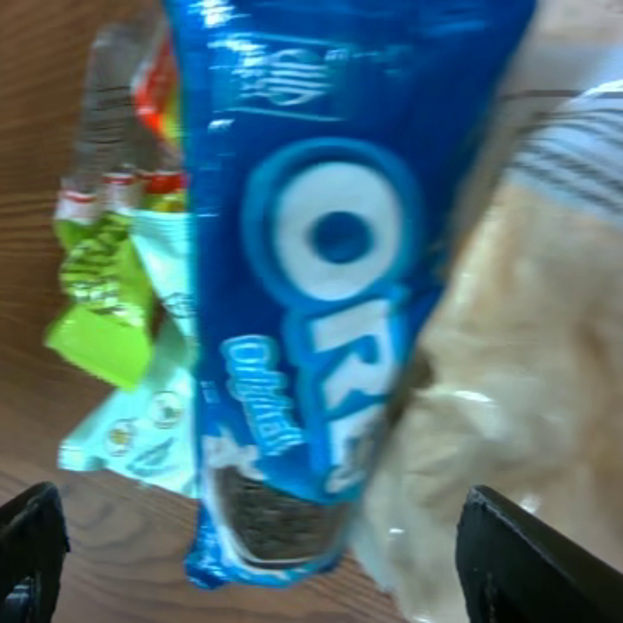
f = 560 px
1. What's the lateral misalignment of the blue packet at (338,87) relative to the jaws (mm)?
For the blue packet at (338,87): 11 mm to the right.
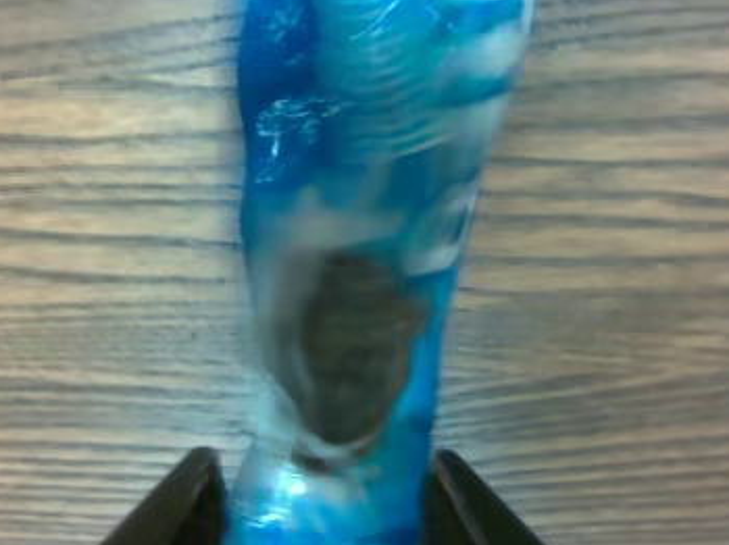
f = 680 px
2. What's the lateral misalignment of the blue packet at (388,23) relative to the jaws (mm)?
For the blue packet at (388,23): 13 mm to the right.
